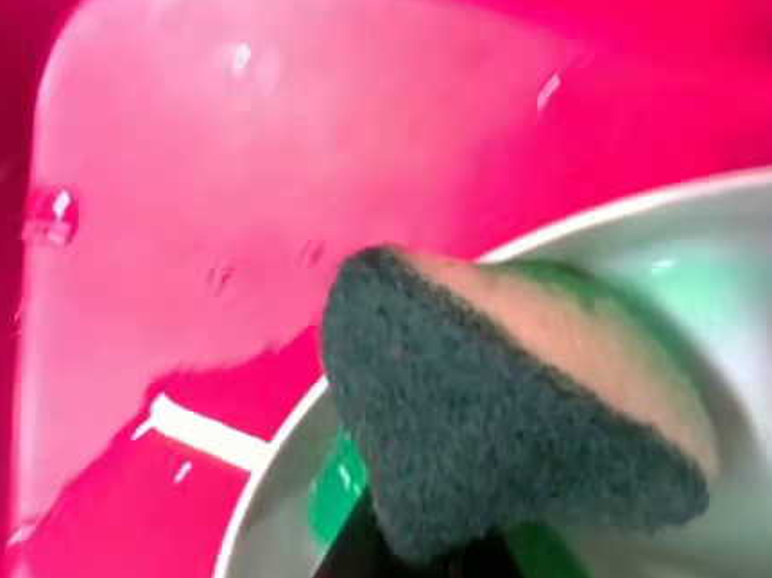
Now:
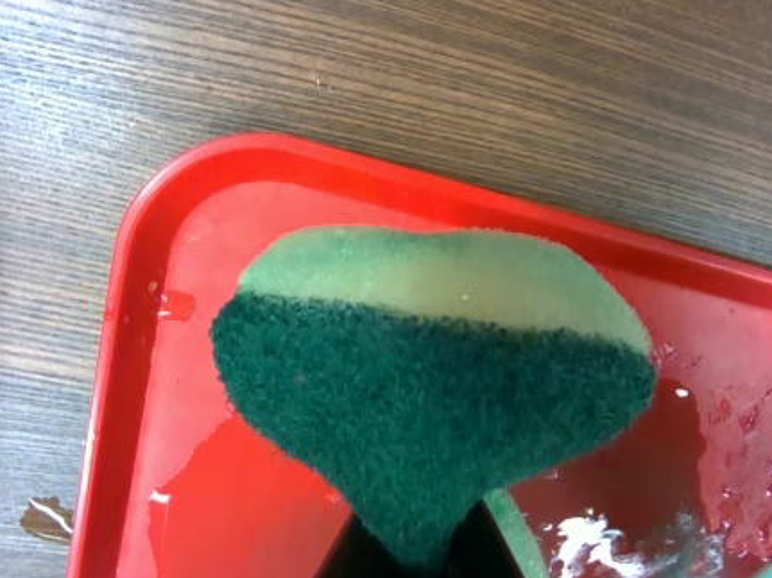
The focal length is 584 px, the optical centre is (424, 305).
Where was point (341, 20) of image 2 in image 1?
out of view
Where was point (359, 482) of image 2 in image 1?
on the gripper
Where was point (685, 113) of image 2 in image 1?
out of view
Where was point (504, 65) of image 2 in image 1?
out of view
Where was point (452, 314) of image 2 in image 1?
moved
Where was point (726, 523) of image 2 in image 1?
out of view
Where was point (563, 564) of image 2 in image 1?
out of view
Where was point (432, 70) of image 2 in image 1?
out of view
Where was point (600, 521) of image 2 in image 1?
out of view
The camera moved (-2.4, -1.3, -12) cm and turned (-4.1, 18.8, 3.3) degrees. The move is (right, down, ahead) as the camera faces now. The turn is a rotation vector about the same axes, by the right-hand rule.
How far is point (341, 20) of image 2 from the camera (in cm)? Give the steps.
Match in image 1: out of view, so can't triangulate
Depth by eye: about 18.8 cm
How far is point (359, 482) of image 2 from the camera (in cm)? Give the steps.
Match in image 1: it moves with the camera, so can't triangulate
Depth by eye: about 7.2 cm
